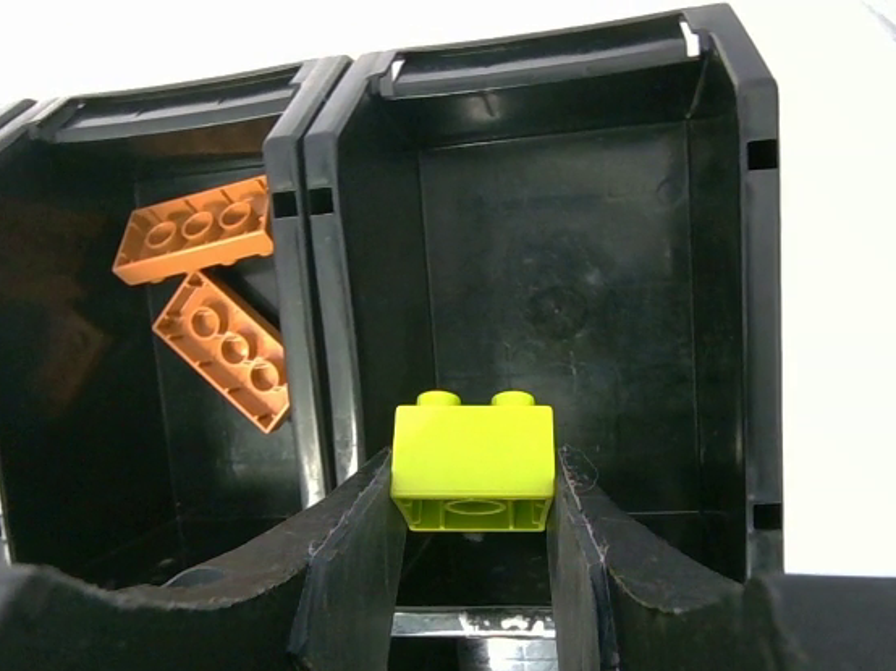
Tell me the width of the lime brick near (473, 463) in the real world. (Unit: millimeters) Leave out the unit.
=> 34
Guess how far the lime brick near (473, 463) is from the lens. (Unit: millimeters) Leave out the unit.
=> 133
